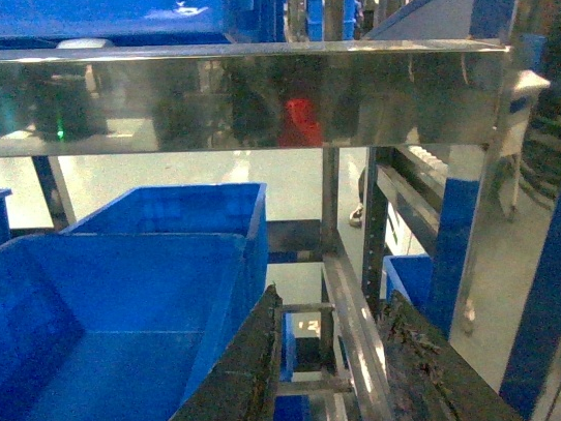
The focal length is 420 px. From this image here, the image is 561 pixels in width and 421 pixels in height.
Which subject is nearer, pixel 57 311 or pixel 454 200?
pixel 454 200

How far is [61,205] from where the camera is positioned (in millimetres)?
1037

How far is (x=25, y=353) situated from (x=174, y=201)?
51.6 cm

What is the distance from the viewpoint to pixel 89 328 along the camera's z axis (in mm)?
646

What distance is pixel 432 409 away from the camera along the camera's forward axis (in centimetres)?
7.1

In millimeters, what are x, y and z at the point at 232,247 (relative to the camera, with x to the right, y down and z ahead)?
(-67, 52, 582)

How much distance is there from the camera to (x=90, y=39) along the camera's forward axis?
0.726 ft

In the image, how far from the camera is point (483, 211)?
0.599ft

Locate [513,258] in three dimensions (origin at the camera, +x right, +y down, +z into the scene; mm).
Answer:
(111, 23, 194)

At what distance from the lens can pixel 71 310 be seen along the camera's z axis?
63.5 cm

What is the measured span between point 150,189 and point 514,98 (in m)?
0.970

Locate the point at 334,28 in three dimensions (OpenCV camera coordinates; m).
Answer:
(0.108, -0.364, 0.821)

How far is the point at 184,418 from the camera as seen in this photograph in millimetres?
64

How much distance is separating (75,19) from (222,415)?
223 mm

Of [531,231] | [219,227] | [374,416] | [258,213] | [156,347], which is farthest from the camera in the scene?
[219,227]

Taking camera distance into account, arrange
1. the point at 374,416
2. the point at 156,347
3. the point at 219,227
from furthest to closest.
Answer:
the point at 219,227 > the point at 156,347 > the point at 374,416

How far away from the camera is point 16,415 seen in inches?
20.08

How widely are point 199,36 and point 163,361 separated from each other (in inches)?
19.26

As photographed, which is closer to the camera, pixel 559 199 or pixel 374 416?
pixel 559 199

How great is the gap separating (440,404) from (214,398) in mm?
37

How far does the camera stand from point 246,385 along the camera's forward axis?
0.228ft

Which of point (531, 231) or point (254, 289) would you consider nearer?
point (531, 231)

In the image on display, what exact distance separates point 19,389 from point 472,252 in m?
0.592
